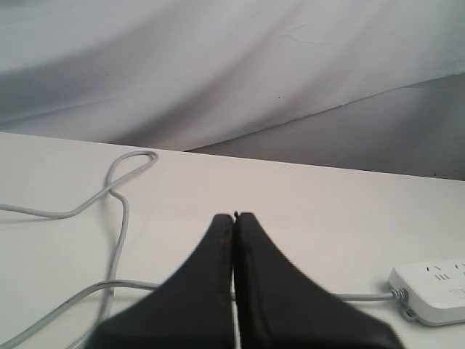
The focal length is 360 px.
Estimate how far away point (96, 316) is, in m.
0.352
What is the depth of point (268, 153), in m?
1.031
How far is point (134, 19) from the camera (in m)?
0.833
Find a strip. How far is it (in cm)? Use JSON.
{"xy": [435, 291], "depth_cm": 38.9}
